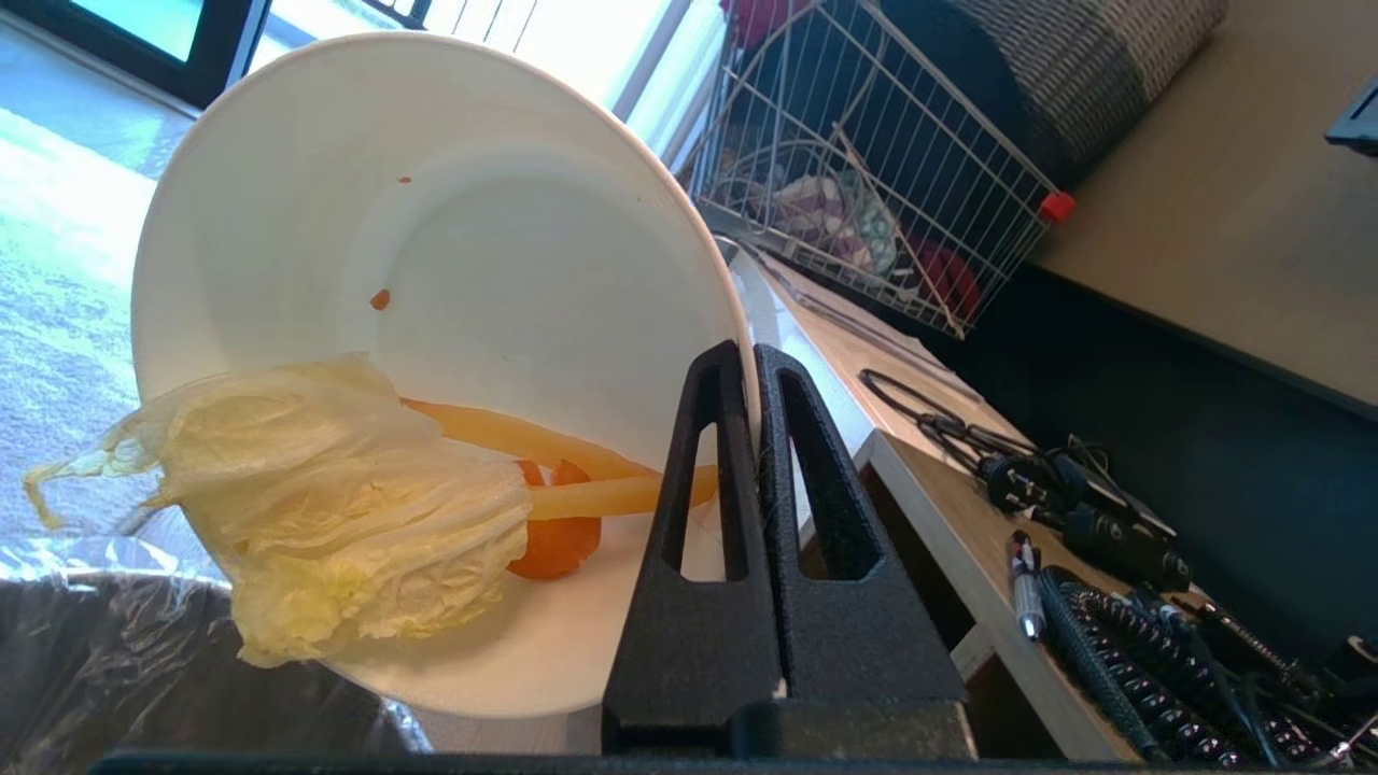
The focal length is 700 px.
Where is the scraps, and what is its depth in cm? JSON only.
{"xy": [345, 506], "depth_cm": 14.9}
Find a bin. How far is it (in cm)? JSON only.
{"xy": [130, 668], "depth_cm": 23.5}
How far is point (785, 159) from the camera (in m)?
0.925
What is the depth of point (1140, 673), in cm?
31.9
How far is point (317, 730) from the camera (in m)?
0.258
